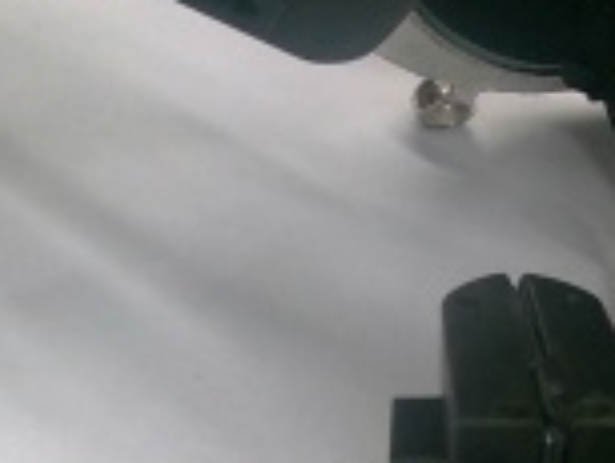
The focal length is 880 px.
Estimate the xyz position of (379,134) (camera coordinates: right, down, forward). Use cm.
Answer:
(1.5, -1.9, 17.9)

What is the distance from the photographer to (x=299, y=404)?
0.461 feet

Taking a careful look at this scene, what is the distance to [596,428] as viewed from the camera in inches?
2.60

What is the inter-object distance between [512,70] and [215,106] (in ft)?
0.233

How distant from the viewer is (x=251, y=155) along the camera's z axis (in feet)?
0.586

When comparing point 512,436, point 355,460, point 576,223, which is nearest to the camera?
point 512,436

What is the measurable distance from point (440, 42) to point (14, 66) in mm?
105

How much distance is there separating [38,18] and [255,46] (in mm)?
51

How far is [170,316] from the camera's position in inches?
6.08

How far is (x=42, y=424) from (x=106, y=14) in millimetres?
106

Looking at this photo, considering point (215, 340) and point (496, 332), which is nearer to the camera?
point (496, 332)

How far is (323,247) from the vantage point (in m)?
0.161

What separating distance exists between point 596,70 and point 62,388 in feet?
0.330

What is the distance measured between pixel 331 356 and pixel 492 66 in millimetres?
54

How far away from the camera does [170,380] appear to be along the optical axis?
0.479 feet

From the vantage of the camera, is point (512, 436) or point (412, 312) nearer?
point (512, 436)

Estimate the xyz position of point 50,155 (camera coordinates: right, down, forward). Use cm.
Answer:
(-5.0, -1.5, 18.3)

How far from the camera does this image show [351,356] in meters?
0.145

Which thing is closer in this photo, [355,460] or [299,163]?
[355,460]

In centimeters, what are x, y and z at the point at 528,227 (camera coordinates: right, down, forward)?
(4.1, -0.1, 16.0)

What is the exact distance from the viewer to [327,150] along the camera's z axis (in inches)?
6.98

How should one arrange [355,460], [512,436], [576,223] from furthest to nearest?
[576,223] → [355,460] → [512,436]

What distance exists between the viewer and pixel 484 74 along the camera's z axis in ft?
0.463
